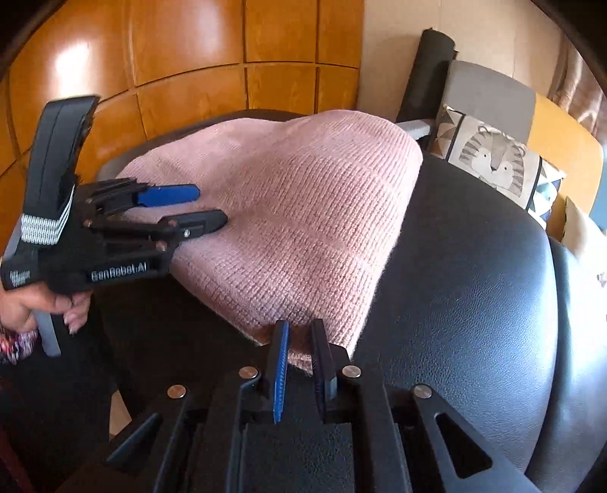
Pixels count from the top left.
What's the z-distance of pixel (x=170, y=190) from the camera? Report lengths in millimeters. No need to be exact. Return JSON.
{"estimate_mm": 165}
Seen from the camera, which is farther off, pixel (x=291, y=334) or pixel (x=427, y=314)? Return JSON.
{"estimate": "pixel (x=427, y=314)"}
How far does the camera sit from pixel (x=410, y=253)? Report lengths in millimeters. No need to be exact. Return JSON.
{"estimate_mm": 177}
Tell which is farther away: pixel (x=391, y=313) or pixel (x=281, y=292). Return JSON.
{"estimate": "pixel (x=391, y=313)"}
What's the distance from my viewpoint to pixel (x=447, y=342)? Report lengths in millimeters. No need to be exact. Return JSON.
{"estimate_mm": 124}
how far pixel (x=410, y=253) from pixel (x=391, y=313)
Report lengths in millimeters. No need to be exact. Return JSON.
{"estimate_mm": 64}
